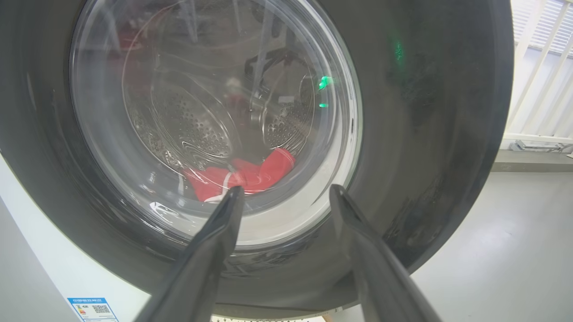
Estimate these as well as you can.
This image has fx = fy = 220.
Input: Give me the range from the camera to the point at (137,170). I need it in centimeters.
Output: Approx. 30 centimeters
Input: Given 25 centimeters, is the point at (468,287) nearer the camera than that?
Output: No
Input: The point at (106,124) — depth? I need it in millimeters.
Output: Approx. 254 millimeters
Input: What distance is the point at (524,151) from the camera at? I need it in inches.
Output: Approx. 61 inches
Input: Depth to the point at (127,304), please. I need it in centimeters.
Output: Approx. 38 centimeters
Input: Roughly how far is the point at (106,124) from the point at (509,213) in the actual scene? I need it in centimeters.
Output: Approx. 141 centimeters
